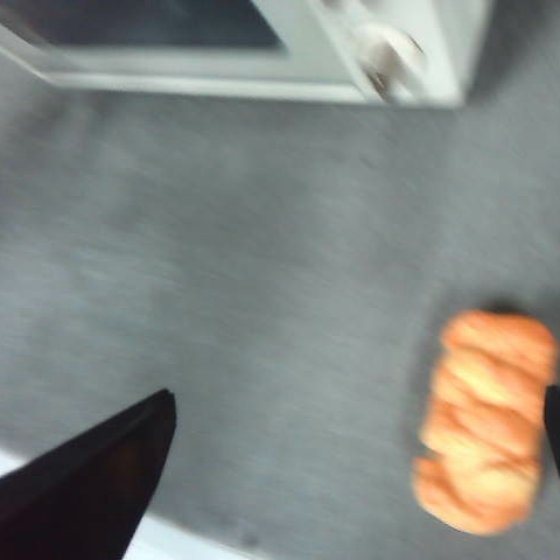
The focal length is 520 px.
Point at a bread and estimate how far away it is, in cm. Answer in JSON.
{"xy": [488, 419], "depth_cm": 24.8}
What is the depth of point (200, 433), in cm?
34.3
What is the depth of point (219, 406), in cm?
34.3
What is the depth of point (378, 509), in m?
0.296
